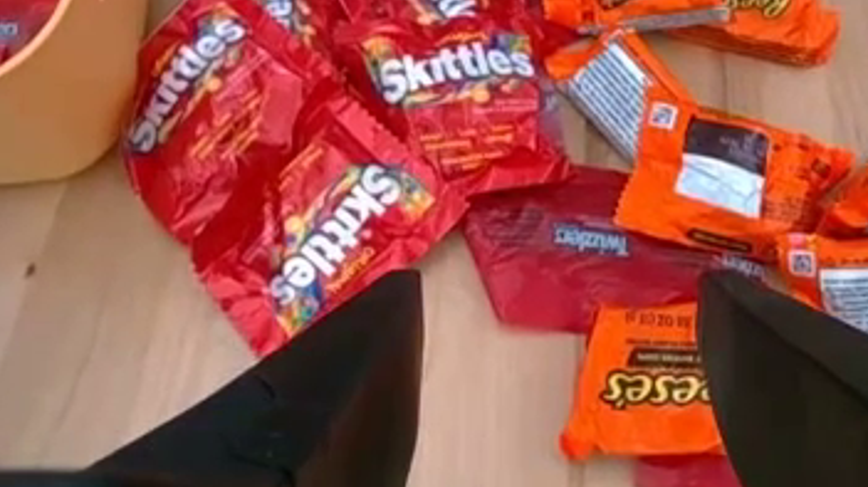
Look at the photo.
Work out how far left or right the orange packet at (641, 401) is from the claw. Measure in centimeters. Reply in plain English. The arm's lateral step to align the jaws with the orange packet at (641, 401) is 3.3 cm right.
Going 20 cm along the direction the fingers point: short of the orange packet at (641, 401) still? no
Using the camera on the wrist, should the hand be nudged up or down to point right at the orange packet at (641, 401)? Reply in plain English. Pointing the TCP at the orange packet at (641, 401) means moving it in the image down.
